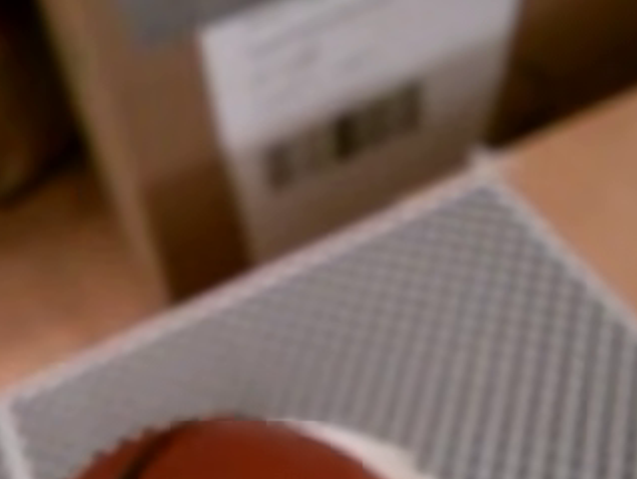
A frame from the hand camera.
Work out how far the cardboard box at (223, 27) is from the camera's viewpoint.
38.8 centimeters
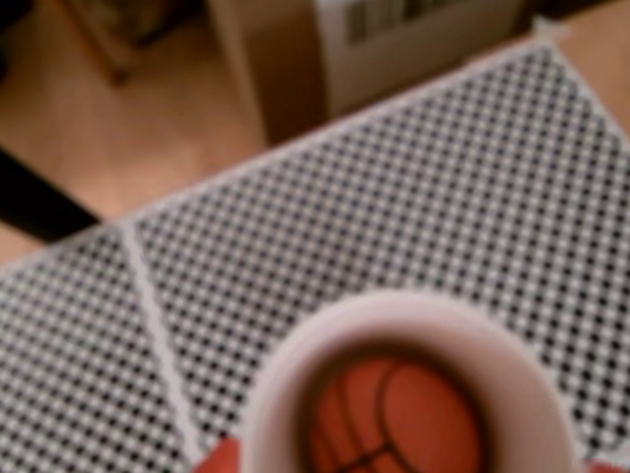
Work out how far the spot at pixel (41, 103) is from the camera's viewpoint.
80.2 centimeters
